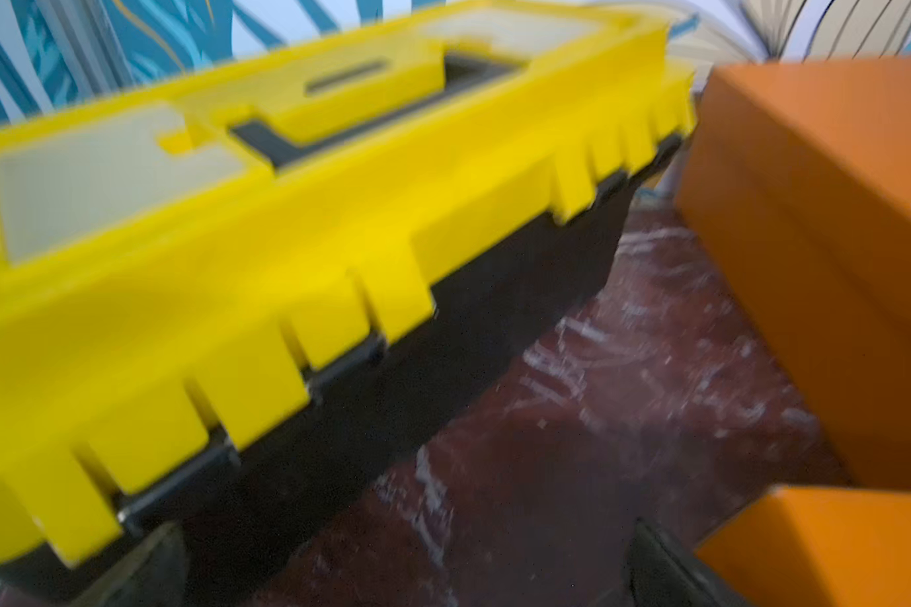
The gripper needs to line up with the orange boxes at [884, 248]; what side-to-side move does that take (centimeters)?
Right by 23.1cm
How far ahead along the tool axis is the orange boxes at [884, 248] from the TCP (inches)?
5.4in
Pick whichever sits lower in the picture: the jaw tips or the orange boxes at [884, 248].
The jaw tips
